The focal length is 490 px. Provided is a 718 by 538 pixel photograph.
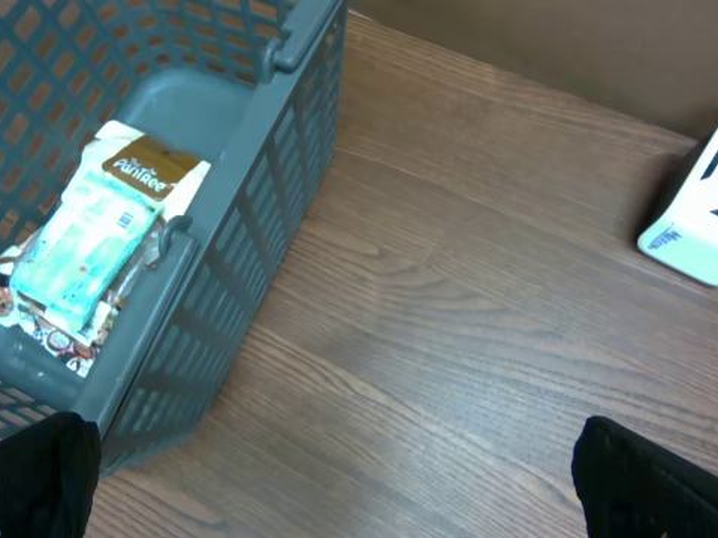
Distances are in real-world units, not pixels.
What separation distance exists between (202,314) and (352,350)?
0.206m

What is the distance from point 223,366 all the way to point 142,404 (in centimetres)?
14.3

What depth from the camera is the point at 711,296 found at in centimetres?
47.2

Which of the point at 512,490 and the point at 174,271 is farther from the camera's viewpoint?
the point at 512,490

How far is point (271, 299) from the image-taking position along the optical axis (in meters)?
0.471

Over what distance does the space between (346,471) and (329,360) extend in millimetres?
97

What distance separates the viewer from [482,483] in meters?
0.421

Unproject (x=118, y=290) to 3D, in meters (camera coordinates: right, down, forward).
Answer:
(-0.207, 0.019, 0.405)

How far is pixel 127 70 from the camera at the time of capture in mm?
484

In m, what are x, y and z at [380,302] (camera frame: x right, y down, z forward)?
(0.020, 0.032, 0.470)

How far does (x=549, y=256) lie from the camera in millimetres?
485

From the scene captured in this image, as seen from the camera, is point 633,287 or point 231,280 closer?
point 231,280

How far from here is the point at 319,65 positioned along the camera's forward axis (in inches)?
11.84

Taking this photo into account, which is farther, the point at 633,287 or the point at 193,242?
the point at 633,287

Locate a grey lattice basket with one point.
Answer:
(252,254)

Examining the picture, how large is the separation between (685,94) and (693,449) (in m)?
0.330

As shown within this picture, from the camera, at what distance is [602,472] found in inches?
3.48

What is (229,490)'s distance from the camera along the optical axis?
16.41 inches
